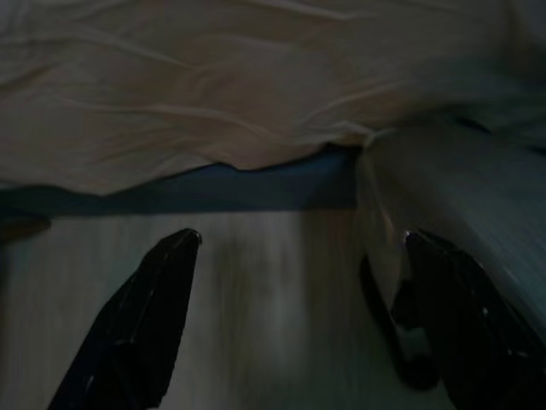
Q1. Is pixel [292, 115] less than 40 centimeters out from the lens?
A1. yes

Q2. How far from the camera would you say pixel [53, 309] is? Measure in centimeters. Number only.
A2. 52.5

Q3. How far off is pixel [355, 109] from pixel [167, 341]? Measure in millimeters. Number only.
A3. 192

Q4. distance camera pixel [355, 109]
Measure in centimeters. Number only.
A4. 22.9

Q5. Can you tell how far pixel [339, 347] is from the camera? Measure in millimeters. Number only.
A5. 470

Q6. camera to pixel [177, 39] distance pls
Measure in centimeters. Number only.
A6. 17.7

